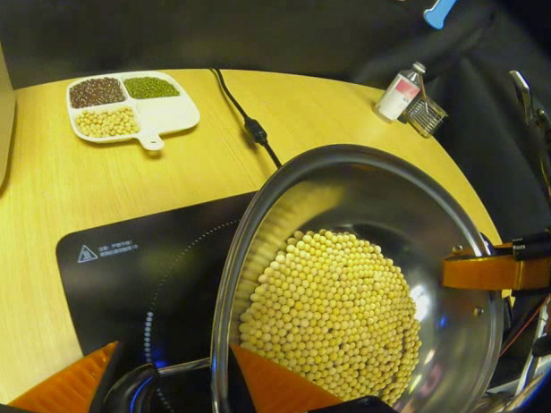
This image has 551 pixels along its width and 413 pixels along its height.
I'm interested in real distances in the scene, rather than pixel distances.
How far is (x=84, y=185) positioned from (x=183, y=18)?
0.32 metres

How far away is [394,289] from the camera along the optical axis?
23.0 cm

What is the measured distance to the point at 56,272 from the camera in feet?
0.55

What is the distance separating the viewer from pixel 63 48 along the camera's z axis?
253mm

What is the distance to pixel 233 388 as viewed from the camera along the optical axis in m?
0.09

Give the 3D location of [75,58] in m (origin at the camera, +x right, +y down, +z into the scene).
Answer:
(-0.252, -0.253, 0.280)

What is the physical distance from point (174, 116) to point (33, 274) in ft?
0.83

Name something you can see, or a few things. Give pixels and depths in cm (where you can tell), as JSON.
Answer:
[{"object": "black cable", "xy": [250, 123]}, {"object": "cooktop", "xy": [136, 274]}, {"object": "pot", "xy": [360, 292], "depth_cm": 21.1}]

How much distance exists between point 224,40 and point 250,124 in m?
0.21

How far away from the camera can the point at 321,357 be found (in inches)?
6.60

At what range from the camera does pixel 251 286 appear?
6.83 inches

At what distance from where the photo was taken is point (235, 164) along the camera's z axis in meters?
0.32

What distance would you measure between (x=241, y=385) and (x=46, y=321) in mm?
163

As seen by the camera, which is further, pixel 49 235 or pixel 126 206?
pixel 126 206

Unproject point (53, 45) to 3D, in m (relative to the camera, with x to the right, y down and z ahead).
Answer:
(-0.262, -0.264, 0.238)

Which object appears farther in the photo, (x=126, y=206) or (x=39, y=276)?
(x=126, y=206)

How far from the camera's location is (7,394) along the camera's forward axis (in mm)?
90

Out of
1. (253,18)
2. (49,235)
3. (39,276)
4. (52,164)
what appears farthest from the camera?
(253,18)
